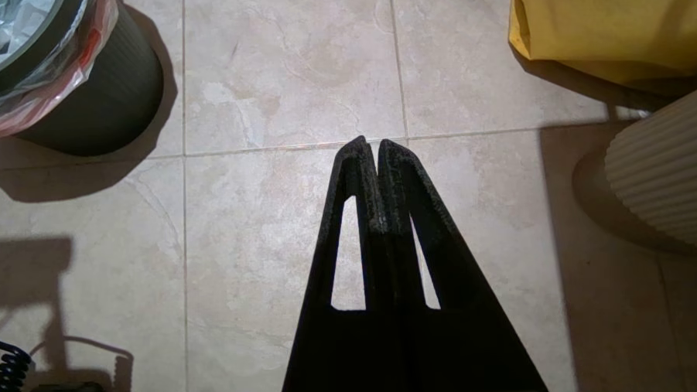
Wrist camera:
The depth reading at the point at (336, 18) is 0.693 m.
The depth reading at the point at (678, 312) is 0.617 m.
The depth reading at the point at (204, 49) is 0.690 m.
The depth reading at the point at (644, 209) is 0.519 m.
